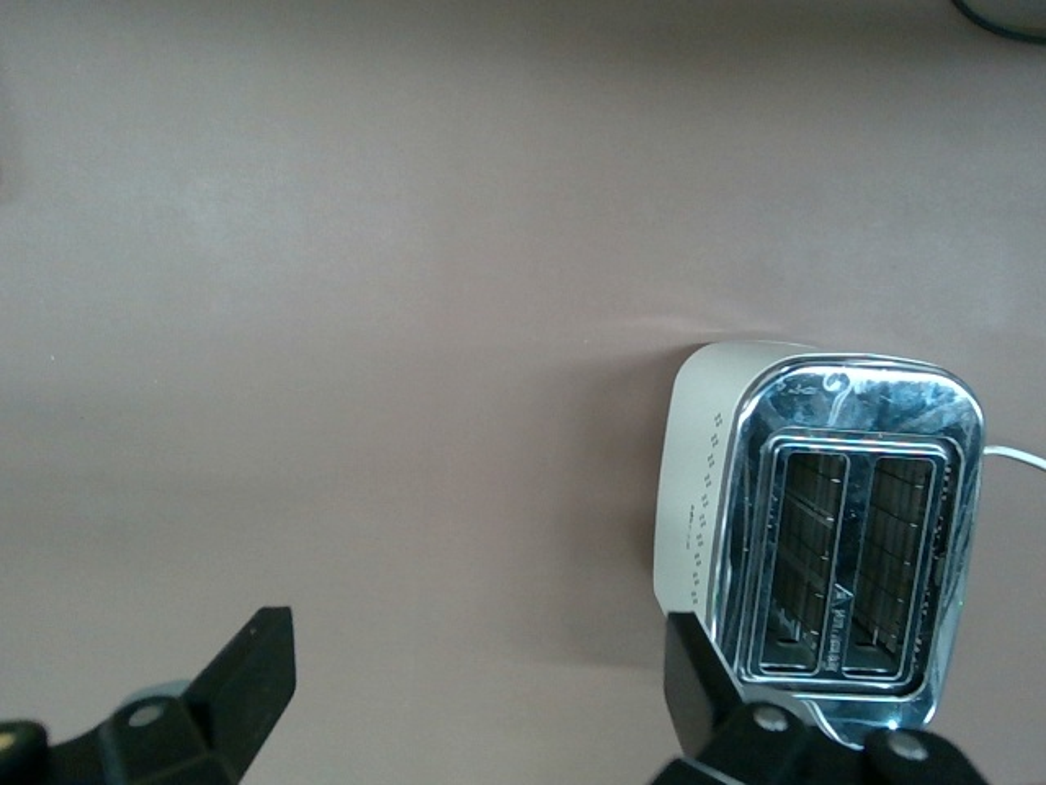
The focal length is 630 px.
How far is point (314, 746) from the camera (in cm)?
58.1
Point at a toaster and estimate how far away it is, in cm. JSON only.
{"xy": [819, 489], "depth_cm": 38.4}
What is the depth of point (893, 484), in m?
0.400
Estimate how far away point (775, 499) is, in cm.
36.8
